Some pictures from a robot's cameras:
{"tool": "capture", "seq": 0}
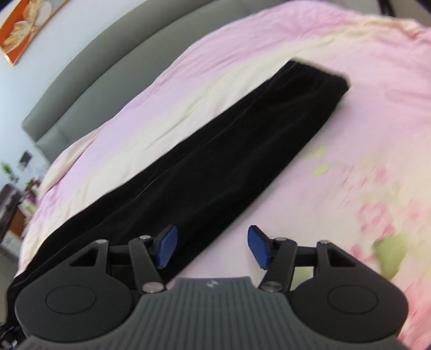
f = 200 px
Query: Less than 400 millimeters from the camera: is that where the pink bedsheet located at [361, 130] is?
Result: yes
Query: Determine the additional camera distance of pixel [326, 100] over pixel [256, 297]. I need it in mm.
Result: 182
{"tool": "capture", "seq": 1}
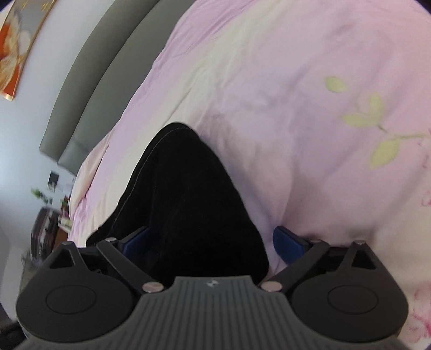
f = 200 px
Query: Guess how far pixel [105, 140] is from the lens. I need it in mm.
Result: 824
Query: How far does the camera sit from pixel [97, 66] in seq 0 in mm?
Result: 878
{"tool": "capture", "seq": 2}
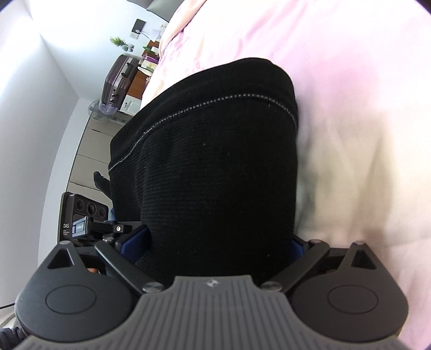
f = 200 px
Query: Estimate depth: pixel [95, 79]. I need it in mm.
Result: 1964
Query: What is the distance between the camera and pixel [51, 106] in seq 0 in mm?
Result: 914
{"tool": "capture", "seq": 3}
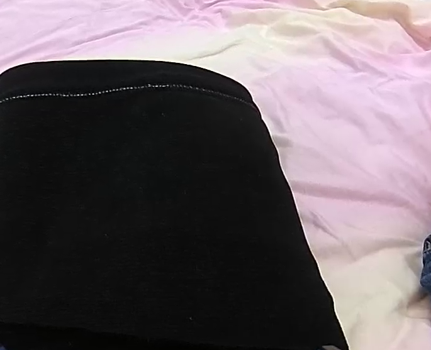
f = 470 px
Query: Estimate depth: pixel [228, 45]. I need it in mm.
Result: 676
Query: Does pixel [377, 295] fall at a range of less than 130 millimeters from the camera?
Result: no
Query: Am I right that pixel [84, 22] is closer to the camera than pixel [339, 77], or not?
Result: no
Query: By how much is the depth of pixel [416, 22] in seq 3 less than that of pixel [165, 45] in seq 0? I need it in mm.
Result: 252
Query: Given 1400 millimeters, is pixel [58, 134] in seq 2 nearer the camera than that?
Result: no
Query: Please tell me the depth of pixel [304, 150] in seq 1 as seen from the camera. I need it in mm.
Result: 134
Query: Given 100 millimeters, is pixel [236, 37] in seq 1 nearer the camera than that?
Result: no
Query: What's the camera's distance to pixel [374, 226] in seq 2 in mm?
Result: 89
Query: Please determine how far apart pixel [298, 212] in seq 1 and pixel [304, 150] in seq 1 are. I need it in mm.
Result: 46
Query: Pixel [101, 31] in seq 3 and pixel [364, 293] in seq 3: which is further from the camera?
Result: pixel [101, 31] in seq 3
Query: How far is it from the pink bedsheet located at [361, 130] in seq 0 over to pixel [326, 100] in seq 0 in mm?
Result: 64
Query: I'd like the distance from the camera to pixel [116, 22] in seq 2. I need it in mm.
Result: 1151
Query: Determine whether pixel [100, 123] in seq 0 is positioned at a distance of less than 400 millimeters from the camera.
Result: no
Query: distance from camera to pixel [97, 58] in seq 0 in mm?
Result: 854
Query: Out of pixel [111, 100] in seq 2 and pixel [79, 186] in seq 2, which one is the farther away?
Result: pixel [79, 186] in seq 2
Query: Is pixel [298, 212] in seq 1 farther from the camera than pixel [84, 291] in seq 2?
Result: yes
